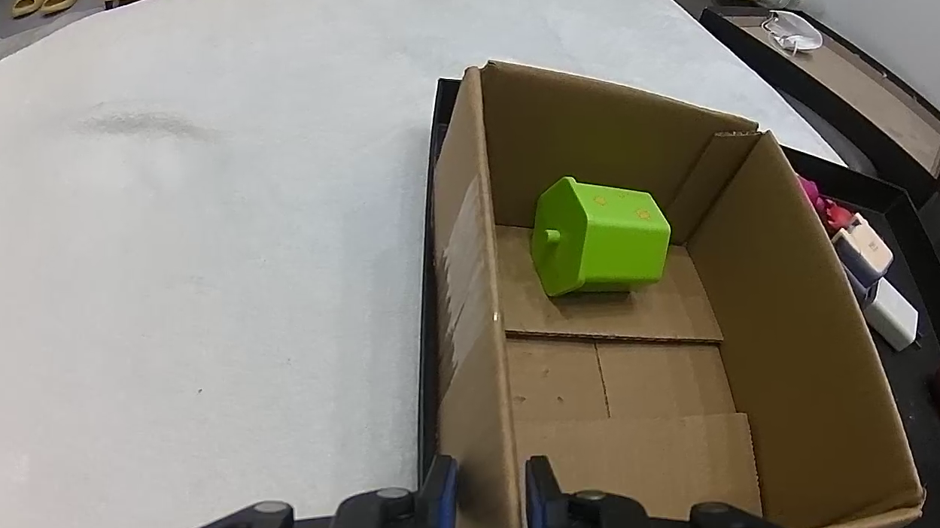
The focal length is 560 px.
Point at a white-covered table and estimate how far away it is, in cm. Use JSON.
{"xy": [161, 286], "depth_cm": 25.1}
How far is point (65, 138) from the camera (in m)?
0.293
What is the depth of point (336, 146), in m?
0.326
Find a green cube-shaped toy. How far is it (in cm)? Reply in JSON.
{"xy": [605, 249], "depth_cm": 24.4}
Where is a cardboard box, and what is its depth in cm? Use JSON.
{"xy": [786, 256], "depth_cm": 23.4}
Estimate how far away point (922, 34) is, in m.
0.656
